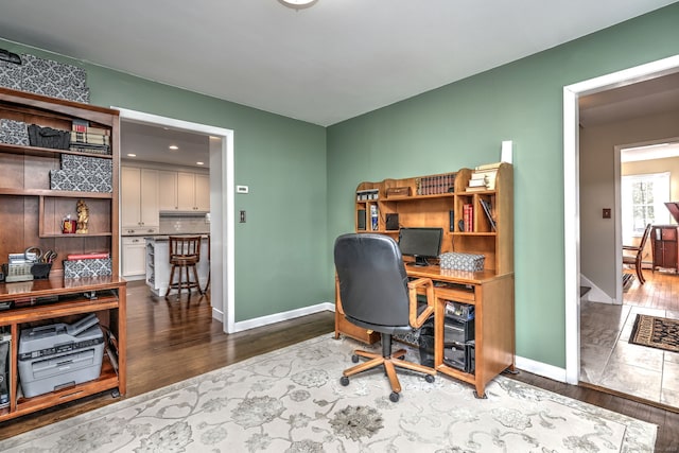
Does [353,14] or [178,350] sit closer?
[353,14]

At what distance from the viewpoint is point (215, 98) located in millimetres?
3359

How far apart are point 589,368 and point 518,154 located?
5.85ft

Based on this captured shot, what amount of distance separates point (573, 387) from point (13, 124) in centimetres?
432

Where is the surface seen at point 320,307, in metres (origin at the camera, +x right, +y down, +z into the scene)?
(-0.25, 1.10, 4.32)

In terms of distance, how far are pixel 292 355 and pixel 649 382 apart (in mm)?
2689

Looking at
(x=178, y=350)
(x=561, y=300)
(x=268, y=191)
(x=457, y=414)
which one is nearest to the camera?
(x=457, y=414)

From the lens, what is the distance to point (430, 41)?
7.67ft

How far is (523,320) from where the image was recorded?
2572 mm

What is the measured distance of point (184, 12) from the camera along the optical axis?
199 cm

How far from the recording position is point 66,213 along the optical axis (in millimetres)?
2508

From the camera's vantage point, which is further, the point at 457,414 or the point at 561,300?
the point at 561,300

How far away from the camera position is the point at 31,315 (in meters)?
1.90

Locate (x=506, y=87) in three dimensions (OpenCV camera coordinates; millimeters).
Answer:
(1408, -1171, 2676)

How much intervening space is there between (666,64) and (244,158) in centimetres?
350

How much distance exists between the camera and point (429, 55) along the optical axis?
2.54 m

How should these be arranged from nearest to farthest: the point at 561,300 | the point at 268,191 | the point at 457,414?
the point at 457,414
the point at 561,300
the point at 268,191

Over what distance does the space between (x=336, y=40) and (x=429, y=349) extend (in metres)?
2.50

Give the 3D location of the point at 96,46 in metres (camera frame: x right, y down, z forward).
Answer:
(-1.82, -1.35, 2.38)

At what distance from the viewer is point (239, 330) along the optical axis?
11.4ft

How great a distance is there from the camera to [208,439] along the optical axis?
172cm

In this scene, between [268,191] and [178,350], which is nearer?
[178,350]

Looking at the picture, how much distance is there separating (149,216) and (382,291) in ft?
21.2
